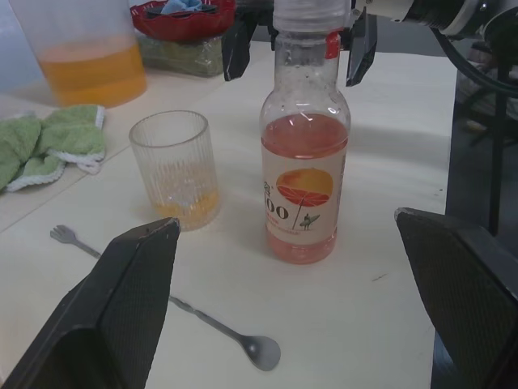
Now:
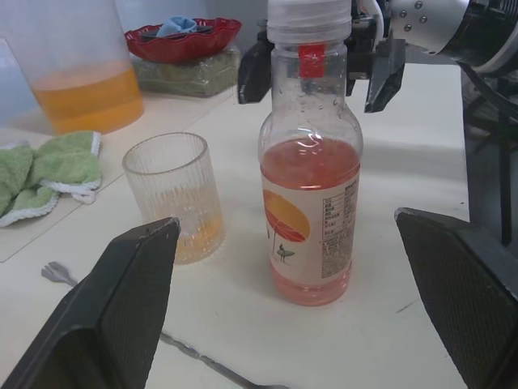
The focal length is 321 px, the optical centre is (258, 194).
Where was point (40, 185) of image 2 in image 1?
[47, 154]
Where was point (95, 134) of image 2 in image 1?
[99, 107]
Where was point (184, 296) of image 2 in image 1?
[181, 260]
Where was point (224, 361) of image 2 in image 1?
[215, 316]
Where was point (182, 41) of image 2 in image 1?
[187, 20]
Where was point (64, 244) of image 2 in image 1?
[70, 210]
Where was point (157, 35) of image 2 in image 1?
[162, 12]
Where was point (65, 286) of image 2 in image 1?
[73, 247]
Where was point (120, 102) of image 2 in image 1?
[124, 77]
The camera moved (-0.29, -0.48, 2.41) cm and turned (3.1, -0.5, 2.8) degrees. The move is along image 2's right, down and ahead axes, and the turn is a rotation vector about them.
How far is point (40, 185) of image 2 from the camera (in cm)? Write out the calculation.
Match in image 1: (47, 154)
Lens distortion: small
Without the rotation = (47, 154) rotated by (-3.1, 0.5, -2.8) degrees = (51, 182)
Disparity in x = 51 - 40 = 11 px
Pixels from centre = 51 - 258 = -207 px
Depth = (focal length * move right - pixels from centre * move ahead) / disparity = (321 * (-0.29) - (-207) * 2.41) / 11 = (-93.09 - (-498.87)) / 11 = 405.78 / 11 = 36.9 cm
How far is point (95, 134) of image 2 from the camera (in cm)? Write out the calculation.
Match in image 1: (99, 107)
Lens distortion: small
Without the rotation = (99, 107) rotated by (-3.1, 0.5, -2.8) degrees = (101, 133)
Disparity in x = 101 - 95 = 6 px, too small to triangulate
Depth by eye: about 47.5 cm
